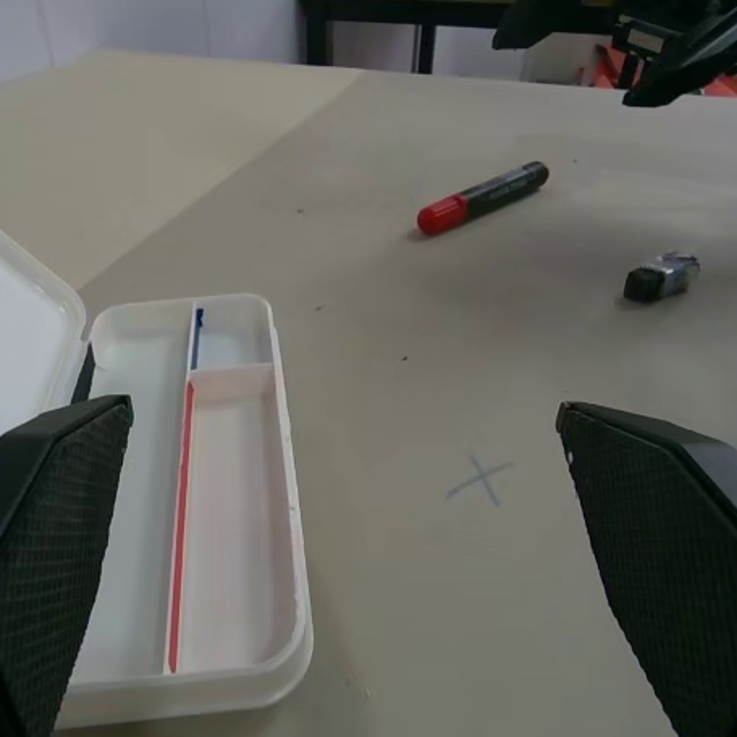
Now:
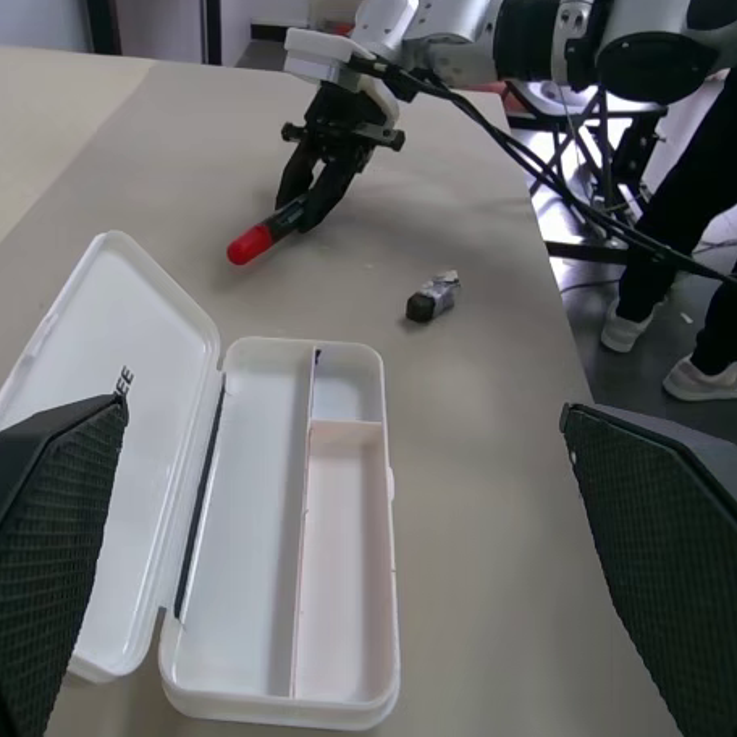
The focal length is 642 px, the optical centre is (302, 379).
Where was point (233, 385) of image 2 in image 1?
[106, 354]
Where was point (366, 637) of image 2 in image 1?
[264, 589]
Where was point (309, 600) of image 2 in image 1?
[192, 559]
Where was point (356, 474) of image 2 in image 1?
[247, 420]
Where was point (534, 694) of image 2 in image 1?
[479, 622]
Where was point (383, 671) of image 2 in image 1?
[285, 622]
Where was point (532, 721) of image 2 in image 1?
[480, 654]
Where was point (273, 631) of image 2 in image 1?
[147, 600]
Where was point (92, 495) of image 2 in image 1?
on the gripper
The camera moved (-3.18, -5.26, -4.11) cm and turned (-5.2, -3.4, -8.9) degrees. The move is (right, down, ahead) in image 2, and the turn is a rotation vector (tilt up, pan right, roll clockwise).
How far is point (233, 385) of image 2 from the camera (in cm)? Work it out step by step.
In image 1: (106, 354)
Lens distortion: small
With the camera's turn undone = (106, 354) rotated by (5.2, 3.4, 8.9) degrees = (156, 269)
Disparity in y = 269 - 385 = -116 px
Pixels from centre = 269 - 379 = -110 px
Depth = (focal length × move down - pixels from centre × move ahead) / disparity = (642 × (-5.26) - (-110) × (-4.11)) / (-116) = (-3376.92 - 452.1) / (-116) = -3829.02 / (-116) = 33.0 cm
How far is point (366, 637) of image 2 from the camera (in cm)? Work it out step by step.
In image 1: (264, 589)
Lens distortion: small
With the camera's turn undone = (264, 589) rotated by (5.2, 3.4, 8.9) degrees = (276, 521)
Disparity in y = 521 - 637 = -116 px
Pixels from centre = 521 - 379 = 142 px
Depth = (focal length × move down - pixels from centre × move ahead) / disparity = (642 × (-5.26) - 142 × (-4.11)) / (-116) = (-3376.92 - (-583.62)) / (-116) = -2793.3 / (-116) = 24.1 cm
